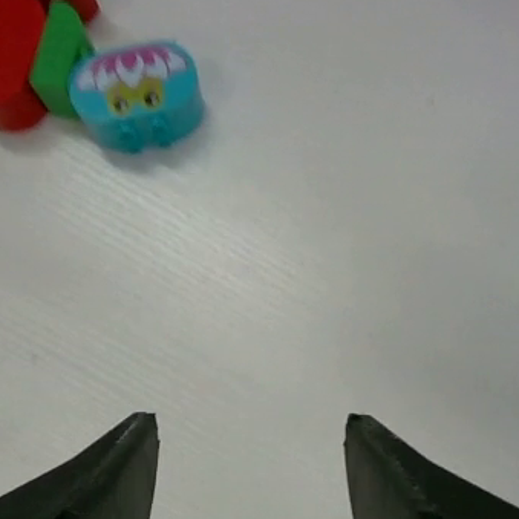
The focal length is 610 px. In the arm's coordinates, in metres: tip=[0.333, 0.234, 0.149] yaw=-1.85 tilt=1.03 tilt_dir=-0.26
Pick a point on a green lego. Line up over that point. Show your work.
Green lego: at (65, 45)
Spot straight below the gripper: (263, 436)
Gap right in the picture: about -0.095 m
Gap up in the picture: about 0.188 m
Picture right, in the arm's axes = (cos(yaw), sin(yaw)) = (cos(-1.85), sin(-1.85)) = (-0.276, -0.961)
Picture up, in the arm's axes = (-sin(yaw), cos(yaw)) = (0.961, -0.276)
Move = gap right * picture right + gap up * picture up = -0.095 * (-0.276, -0.961) + 0.188 * (0.961, -0.276) = (0.207, 0.039) m
Target = tip + move = (0.333, 0.234) + (0.207, 0.039) = (0.540, 0.273) m
Distance to move = sqrt(0.207^2 + 0.039^2) = 0.211 m
Lined up before the move (within 0.02 m)? 0.211 >= 0.02, so no
